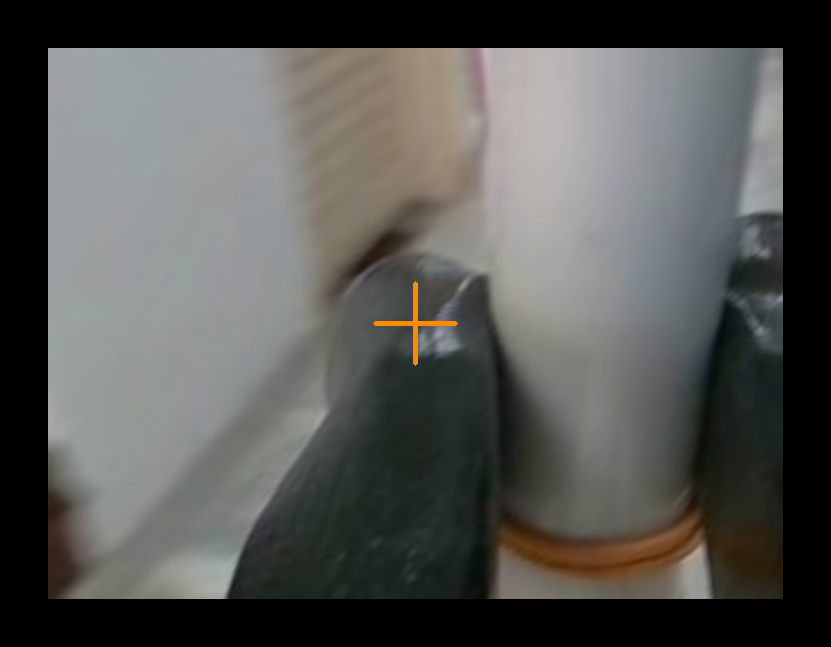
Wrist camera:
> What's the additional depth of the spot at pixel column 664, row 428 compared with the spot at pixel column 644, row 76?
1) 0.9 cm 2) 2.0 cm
2
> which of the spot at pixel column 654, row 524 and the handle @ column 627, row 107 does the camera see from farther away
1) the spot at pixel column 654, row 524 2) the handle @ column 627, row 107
1
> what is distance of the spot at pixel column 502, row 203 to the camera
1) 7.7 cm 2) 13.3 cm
1
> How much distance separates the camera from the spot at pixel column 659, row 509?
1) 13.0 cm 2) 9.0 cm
2
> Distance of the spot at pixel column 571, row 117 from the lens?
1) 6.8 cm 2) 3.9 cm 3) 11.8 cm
1
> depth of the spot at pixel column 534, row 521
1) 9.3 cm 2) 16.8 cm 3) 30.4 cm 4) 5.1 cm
1
